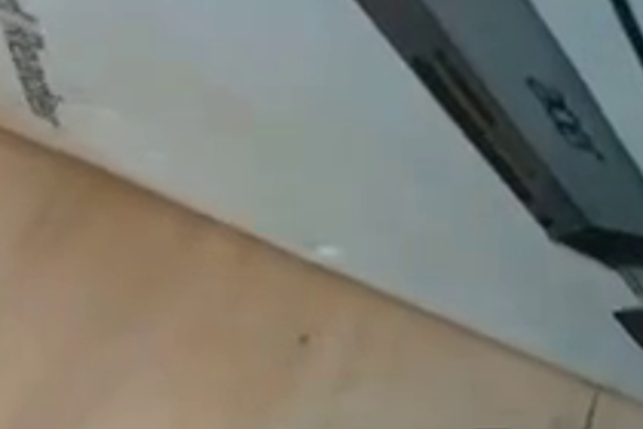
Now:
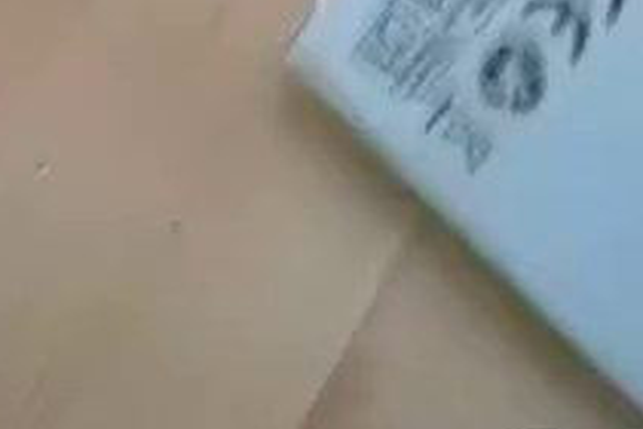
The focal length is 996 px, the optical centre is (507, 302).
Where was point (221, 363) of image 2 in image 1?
out of view
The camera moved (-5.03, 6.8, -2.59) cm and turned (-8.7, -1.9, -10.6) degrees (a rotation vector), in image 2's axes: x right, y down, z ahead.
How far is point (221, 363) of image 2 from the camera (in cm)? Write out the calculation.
Match in image 1: out of view, so can't triangulate
Depth ≈ 10.3 cm
